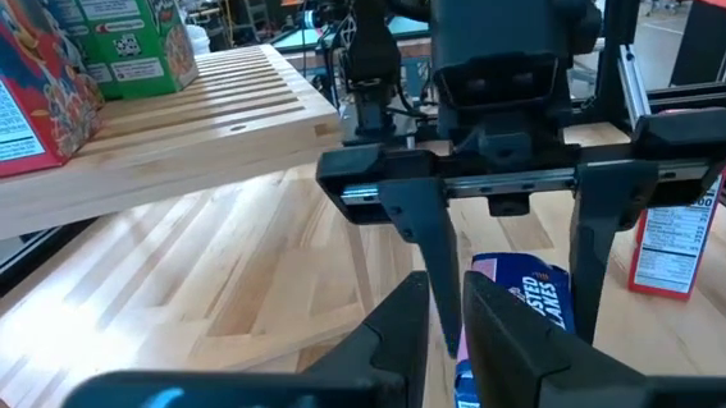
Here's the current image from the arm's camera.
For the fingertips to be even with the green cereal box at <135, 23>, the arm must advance 24.0 cm.
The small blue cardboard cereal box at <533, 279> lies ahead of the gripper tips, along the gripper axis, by 4.8 cm.
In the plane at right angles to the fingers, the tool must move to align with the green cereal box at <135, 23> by 21.8 cm to the left and 8.9 cm up.
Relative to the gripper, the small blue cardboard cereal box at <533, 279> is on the right.
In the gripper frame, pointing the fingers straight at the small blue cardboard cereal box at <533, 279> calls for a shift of 3.7 cm to the right and 2.2 cm down.
